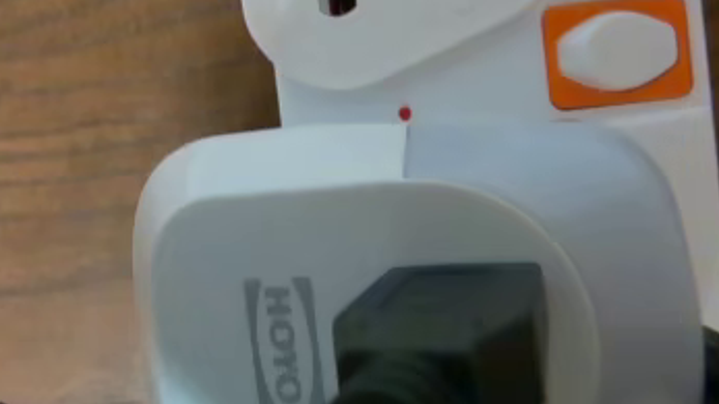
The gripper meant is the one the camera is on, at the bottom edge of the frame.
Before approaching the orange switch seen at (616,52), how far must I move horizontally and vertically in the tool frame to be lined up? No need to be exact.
The gripper should go 5 cm to the right and 4 cm up.
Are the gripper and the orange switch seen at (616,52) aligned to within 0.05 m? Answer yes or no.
no
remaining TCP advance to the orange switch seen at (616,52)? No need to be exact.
2 cm along the approach axis.
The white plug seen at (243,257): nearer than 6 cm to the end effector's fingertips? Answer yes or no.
yes
